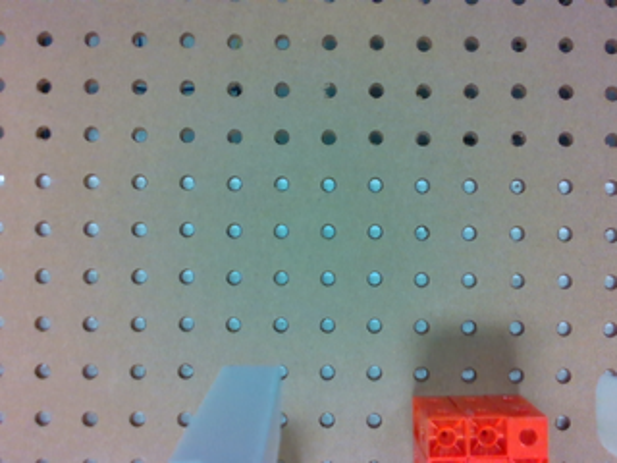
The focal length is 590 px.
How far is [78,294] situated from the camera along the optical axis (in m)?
0.320

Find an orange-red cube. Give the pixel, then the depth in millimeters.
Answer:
(479, 433), 284 millimeters

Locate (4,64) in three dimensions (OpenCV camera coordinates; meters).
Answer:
(-0.163, -0.089, 0.319)

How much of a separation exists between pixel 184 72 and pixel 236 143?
0.047m

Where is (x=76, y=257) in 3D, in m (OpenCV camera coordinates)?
(-0.126, 0.015, 0.320)

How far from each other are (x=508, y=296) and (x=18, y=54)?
293mm

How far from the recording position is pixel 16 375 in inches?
12.60

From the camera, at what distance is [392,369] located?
0.320 metres

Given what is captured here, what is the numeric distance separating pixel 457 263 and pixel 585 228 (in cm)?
7.0

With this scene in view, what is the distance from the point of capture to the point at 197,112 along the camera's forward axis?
0.319m

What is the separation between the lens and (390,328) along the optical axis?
1.049 ft

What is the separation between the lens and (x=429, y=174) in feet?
1.048

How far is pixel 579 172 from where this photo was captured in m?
0.320

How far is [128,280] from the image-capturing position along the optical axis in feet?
1.049

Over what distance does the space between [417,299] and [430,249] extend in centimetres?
2.8
